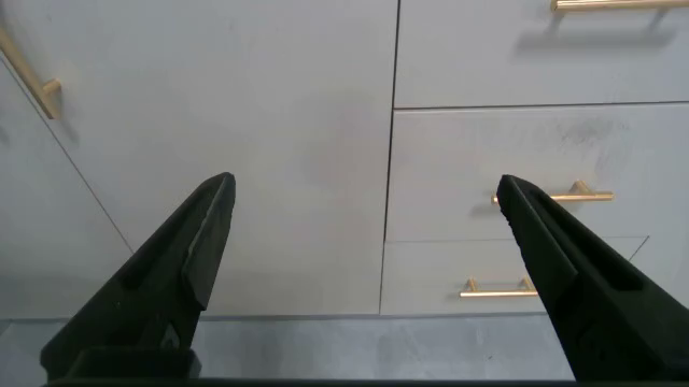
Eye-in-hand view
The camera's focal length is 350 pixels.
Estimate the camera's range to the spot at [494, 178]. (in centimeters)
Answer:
51.0 cm
